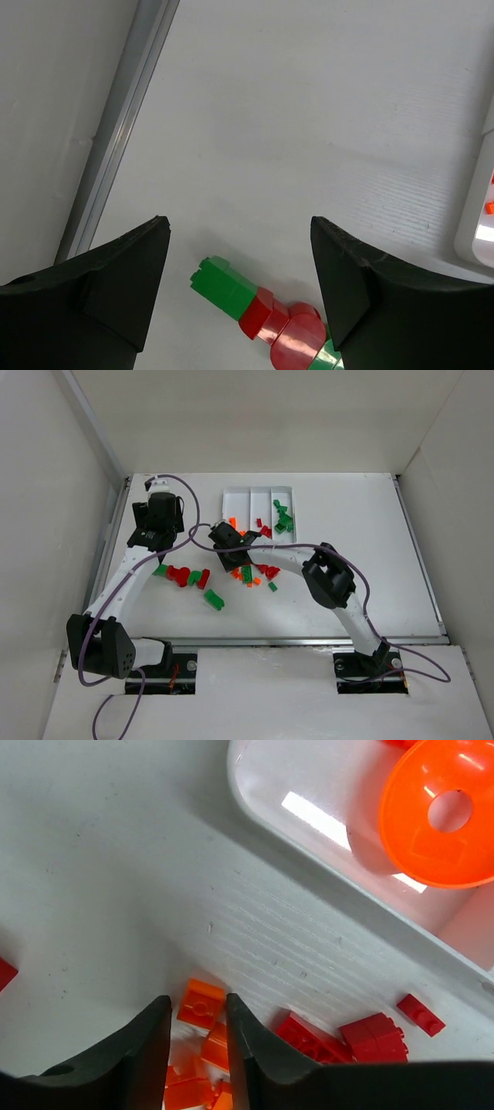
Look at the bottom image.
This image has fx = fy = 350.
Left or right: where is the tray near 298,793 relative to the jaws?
right
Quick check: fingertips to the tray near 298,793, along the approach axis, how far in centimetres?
4.1
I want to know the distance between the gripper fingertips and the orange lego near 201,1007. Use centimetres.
0.5
